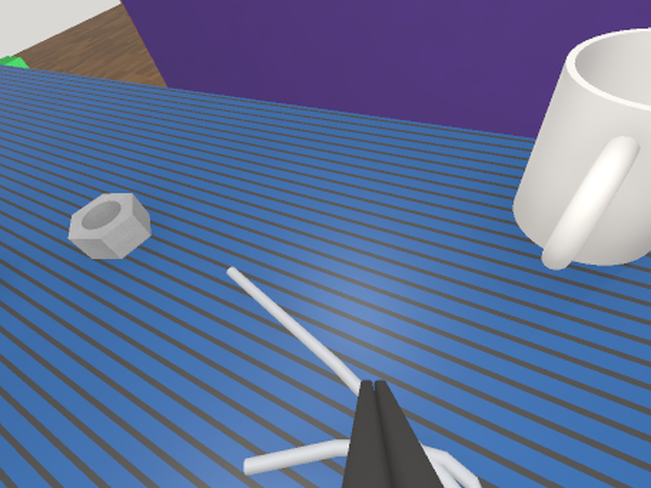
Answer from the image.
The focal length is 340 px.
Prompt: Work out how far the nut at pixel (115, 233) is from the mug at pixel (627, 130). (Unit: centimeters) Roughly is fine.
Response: about 25 centimeters

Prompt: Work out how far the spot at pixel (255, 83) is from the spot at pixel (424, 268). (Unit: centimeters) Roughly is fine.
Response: about 60 centimeters

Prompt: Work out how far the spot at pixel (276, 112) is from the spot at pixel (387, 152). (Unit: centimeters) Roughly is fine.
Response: about 12 centimeters

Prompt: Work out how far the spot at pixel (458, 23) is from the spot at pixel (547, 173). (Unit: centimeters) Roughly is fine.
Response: about 36 centimeters

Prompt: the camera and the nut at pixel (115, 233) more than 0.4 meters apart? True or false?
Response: false

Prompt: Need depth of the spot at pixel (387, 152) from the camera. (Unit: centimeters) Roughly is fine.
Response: about 24 centimeters

